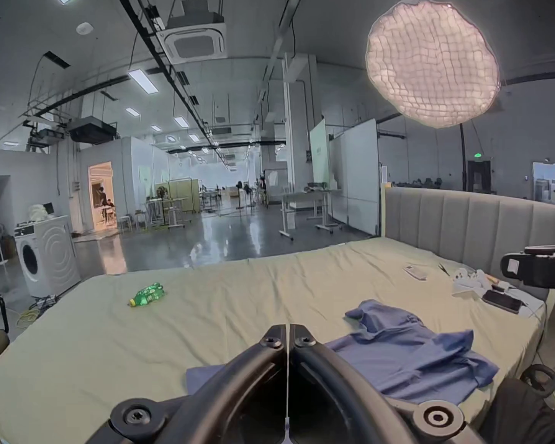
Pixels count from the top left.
(1) Need depth of the point at column 344, row 54 from the camera. I need it in metres. Just the number.
Solution: 5.53
(2) Is it more than 10m from the camera to the point at column 166, row 227?
Solution: Nope
(3) How far does the camera sit from the point at column 133, row 96 in metres? Just the number.
Solution: 5.45
(4) Do you think the point at column 210, row 287 or the point at column 415, row 108 is closer to the camera?
Solution: point at column 210, row 287
(5) Estimate the real-world distance between the point at column 112, row 142 and the point at column 344, row 54. I need it in metres. Just the number.
Solution: 8.05
(6) Say the depth of the point at column 280, row 70. I need it in metres. Just the number.
Solution: 6.12
(7) How far off is the point at column 112, row 142 from whoever took this picture in metres? Just the number.
Solution: 5.60
